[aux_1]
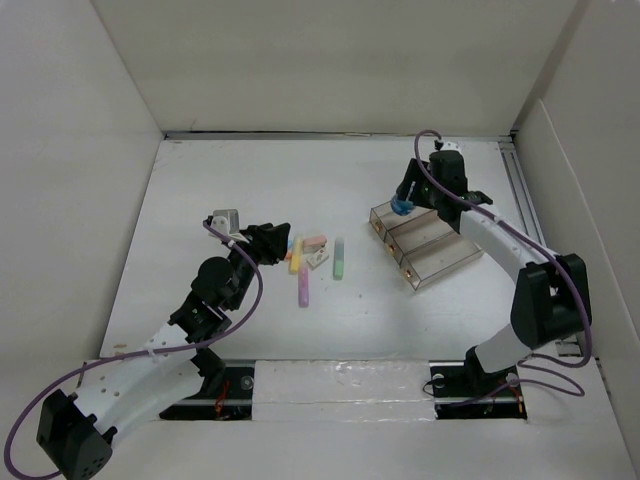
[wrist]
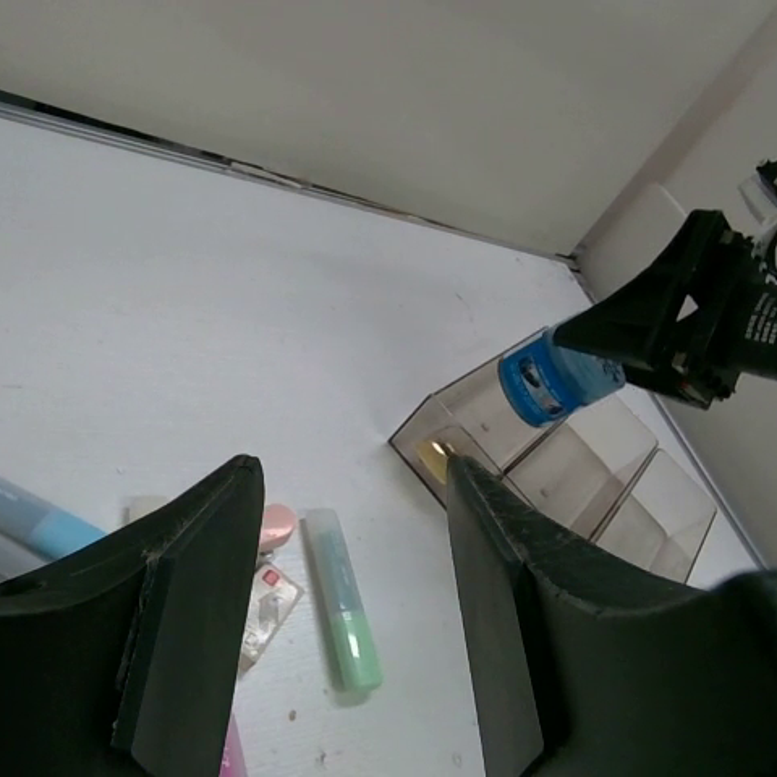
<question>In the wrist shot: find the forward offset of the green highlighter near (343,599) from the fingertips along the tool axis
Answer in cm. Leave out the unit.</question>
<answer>6.8</answer>
